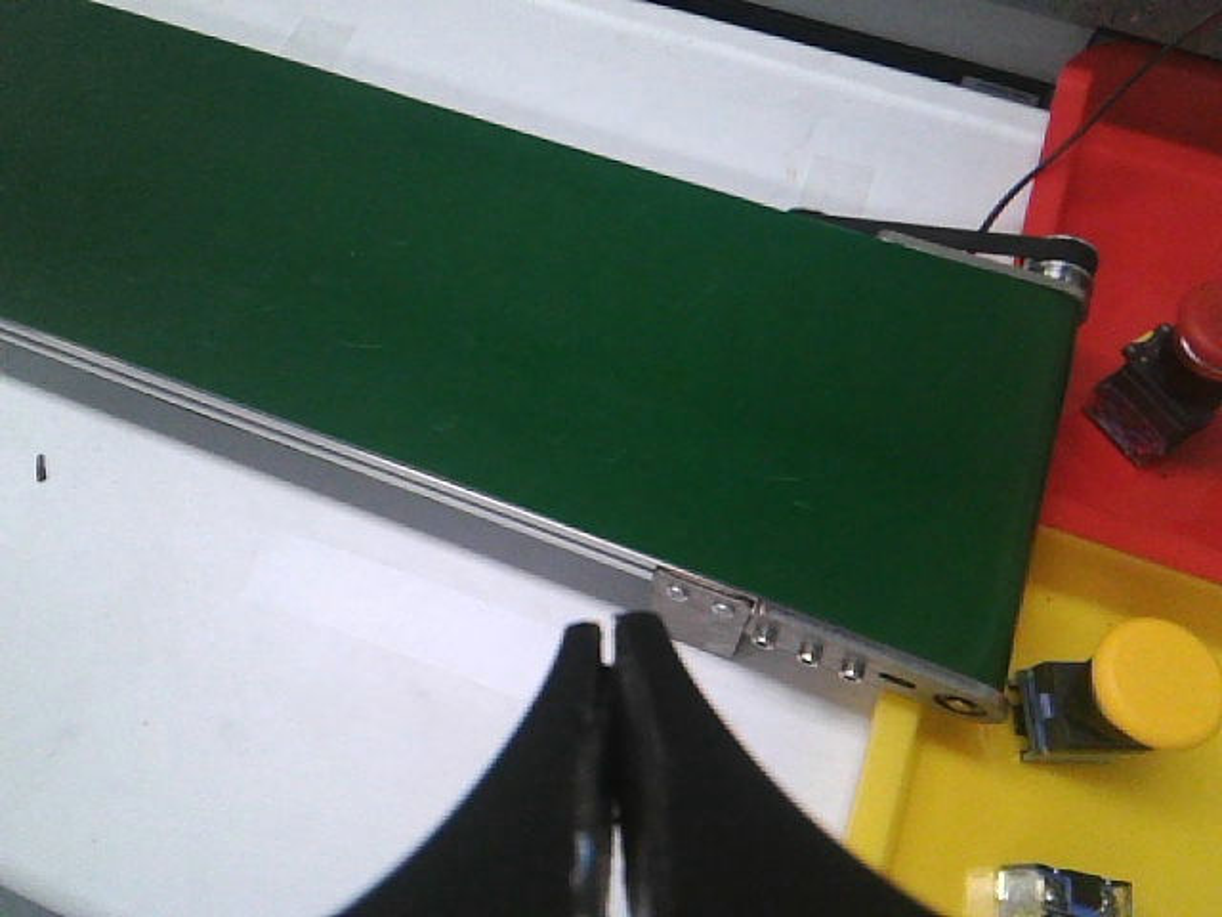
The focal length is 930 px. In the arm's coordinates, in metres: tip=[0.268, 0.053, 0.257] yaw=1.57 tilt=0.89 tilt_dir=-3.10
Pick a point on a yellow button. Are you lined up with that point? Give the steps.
Yellow button: at (1156, 679)
Spot straight below the gripper: (654, 859)
Offset right in the picture ≈ 0.146 m
Offset up in the picture ≈ 0.042 m
Picture right, in the arm's axes = (cos(yaw), sin(yaw)) = (cos(1.57), sin(1.57)) = (0.001, 1.000)
Picture up, in the arm's axes = (-sin(yaw), cos(yaw)) = (-1.000, 0.001)
Move = offset right × picture right + offset up × picture up = 0.146 × (0.001, 1.000) + 0.042 × (-1.000, 0.001) = (-0.042, 0.146) m
New position = tip + move = (0.268, 0.053) + (-0.042, 0.146) = (0.226, 0.199) m
Length of the move = √((-0.042)² + 0.146²) = 0.152 m
Lined up (within 0.02 m)? 0.152 ≥ 0.02, so no
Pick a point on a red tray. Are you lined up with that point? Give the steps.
Red tray: at (1135, 190)
Spot straight below the gripper: (654, 859)
Offset right in the picture ≈ 0.238 m
Offset up in the picture ≈ 0.287 m
Picture right, in the arm's axes = (cos(yaw), sin(yaw)) = (cos(1.57), sin(1.57)) = (0.001, 1.000)
Picture up, in the arm's axes = (-sin(yaw), cos(yaw)) = (-1.000, 0.001)
Move = offset right × picture right + offset up × picture up = 0.238 × (0.001, 1.000) + 0.287 × (-1.000, 0.001) = (-0.287, 0.238) m
New position = tip + move = (0.268, 0.053) + (-0.287, 0.238) = (-0.019, 0.291) m
Length of the move = √((-0.287)² + 0.238²) = 0.373 m
Lined up (within 0.02 m)? 0.373 ≥ 0.02, so no
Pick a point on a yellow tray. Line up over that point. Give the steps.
Yellow tray: at (951, 807)
Spot straight below the gripper: (654, 859)
Offset right in the picture ≈ 0.103 m
Offset up in the picture ≈ 0.021 m
Picture right, in the arm's axes = (cos(yaw), sin(yaw)) = (cos(1.57), sin(1.57)) = (0.001, 1.000)
Picture up, in the arm's axes = (-sin(yaw), cos(yaw)) = (-1.000, 0.001)
Move = offset right × picture right + offset up × picture up = 0.103 × (0.001, 1.000) + 0.021 × (-1.000, 0.001) = (-0.021, 0.103) m
New position = tip + move = (0.268, 0.053) + (-0.021, 0.103) = (0.247, 0.156) m
Length of the move = √((-0.021)² + 0.103²) = 0.105 m
Lined up before the move (within 0.02 m)? 0.105 ≥ 0.02, so no
